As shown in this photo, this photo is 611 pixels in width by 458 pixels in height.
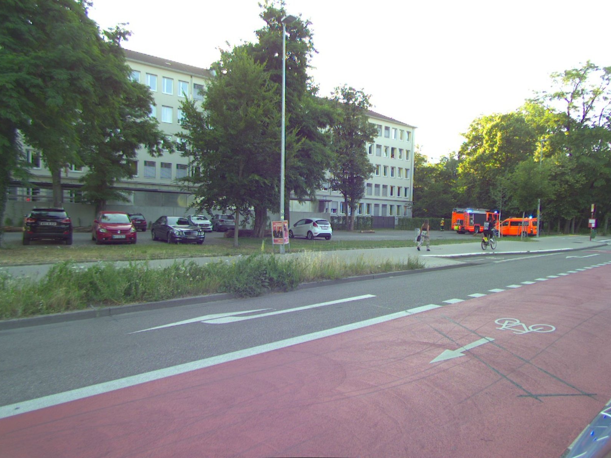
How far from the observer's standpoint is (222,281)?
8.12m

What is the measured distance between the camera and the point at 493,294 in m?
8.18

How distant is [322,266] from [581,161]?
4847 cm

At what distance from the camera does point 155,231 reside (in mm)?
21703

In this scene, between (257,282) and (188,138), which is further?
(188,138)

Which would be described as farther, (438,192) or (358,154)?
(438,192)

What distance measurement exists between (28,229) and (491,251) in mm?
21343

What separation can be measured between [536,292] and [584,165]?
4871cm

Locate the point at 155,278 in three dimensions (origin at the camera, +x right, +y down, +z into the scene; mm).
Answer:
(-2778, 874, 7082)

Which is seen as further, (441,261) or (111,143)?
(111,143)

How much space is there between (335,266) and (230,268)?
2.95 meters

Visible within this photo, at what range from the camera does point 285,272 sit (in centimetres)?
886

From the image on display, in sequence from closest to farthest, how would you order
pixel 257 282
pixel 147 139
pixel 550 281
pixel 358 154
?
1. pixel 257 282
2. pixel 550 281
3. pixel 147 139
4. pixel 358 154

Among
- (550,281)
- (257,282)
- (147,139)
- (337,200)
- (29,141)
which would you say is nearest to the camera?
(257,282)

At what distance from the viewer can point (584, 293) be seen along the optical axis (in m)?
8.23

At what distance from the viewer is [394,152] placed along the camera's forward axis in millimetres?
65474

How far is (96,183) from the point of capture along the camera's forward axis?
95.1 feet

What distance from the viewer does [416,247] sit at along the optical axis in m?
19.4

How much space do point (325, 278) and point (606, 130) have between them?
49.0 m

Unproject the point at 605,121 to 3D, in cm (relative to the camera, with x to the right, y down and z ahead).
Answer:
(3808, -1309, 4769)

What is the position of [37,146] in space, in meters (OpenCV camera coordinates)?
(-10.87, -3.21, 15.44)

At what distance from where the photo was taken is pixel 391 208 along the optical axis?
2582 inches

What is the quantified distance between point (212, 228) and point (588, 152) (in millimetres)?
46228
